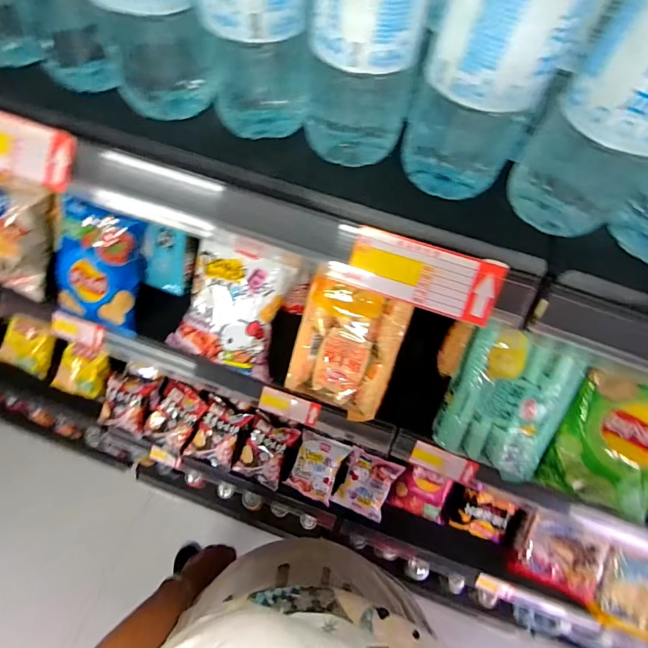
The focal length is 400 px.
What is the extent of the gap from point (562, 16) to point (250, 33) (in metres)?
0.150

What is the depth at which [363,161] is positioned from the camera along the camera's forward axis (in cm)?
27.0

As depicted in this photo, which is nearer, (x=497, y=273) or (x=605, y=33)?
(x=605, y=33)

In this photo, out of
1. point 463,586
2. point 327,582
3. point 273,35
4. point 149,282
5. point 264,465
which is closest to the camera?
point 273,35

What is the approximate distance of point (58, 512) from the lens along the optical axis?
1.507 metres

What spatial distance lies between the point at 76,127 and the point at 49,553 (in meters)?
1.749

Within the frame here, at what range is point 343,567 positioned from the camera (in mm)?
485

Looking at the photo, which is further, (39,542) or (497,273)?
(39,542)

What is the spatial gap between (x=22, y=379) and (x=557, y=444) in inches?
57.09

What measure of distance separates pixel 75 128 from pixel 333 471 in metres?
0.941

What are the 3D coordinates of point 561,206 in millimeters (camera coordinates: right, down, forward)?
(151, -74, 252)

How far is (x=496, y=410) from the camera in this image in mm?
515

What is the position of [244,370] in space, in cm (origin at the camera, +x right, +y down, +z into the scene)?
(-11.6, 6.8, 58.2)

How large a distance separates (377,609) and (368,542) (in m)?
0.899

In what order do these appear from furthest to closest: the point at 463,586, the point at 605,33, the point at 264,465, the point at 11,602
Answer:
the point at 11,602, the point at 463,586, the point at 264,465, the point at 605,33

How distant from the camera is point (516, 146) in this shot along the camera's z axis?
24.5 centimetres

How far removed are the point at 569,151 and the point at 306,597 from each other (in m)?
0.433

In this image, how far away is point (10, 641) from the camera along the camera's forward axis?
1348 millimetres

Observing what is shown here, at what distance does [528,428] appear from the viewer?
0.522 meters

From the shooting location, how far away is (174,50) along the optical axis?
0.790ft

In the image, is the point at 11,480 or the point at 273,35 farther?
the point at 11,480

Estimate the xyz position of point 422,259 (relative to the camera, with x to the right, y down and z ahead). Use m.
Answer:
(0.062, -0.040, 0.248)

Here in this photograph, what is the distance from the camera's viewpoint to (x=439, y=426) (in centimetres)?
55.3
